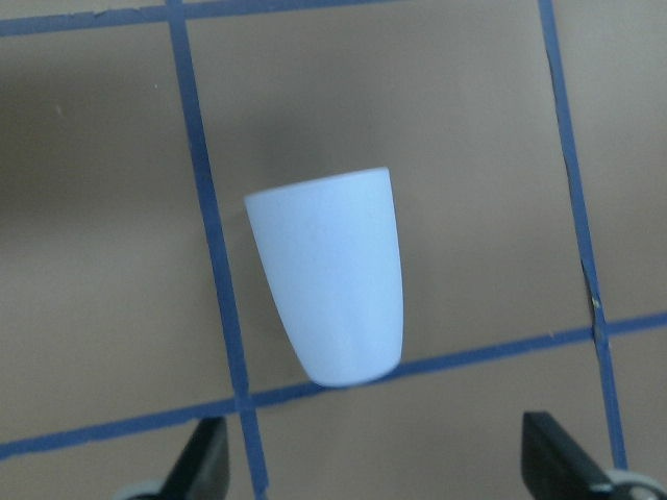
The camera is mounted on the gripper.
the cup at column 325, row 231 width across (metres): 0.072
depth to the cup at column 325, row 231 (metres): 0.233
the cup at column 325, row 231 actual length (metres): 0.108
